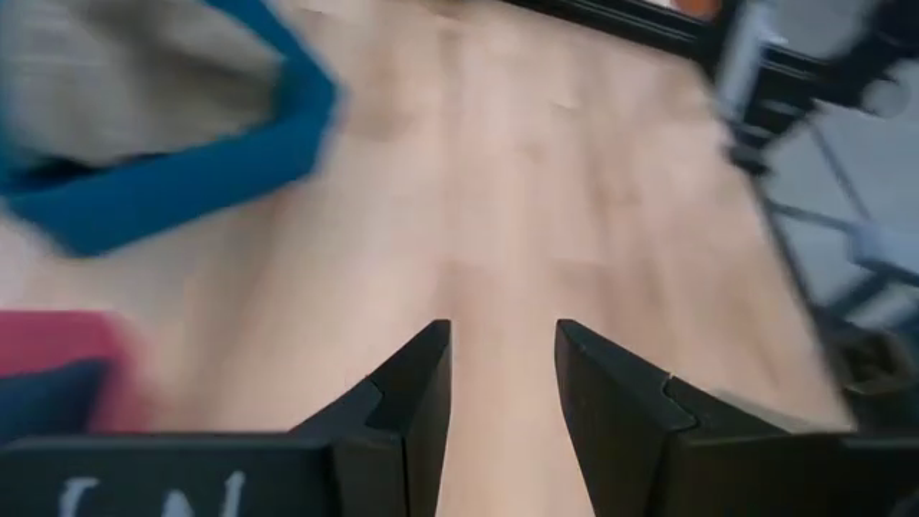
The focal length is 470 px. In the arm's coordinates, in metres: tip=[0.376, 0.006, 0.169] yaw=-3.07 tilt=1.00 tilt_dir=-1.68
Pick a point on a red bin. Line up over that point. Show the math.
Red bin: at (59, 352)
Where the gripper would land: (396, 488)
Gap right in the image ≈ -0.161 m
Gap up in the image ≈ 0.041 m
Image right, in the arm's axes = (cos(yaw), sin(yaw)) = (cos(-3.07), sin(-3.07)) = (-0.997, -0.072)
Image up, in the arm's axes = (-sin(yaw), cos(yaw)) = (0.072, -0.997)
Move = gap right · image right + gap up · image up = -0.161 · (-0.997, -0.072) + 0.041 · (0.072, -0.997) = (0.163, -0.029) m
Goal = tip + move = (0.376, 0.006) + (0.163, -0.029) = (0.539, -0.023) m
Distance to move = √(0.163² + (-0.029)²) = 0.166 m
Lined up before moving (within 0.02 m)? 0.166 ≥ 0.02, so no
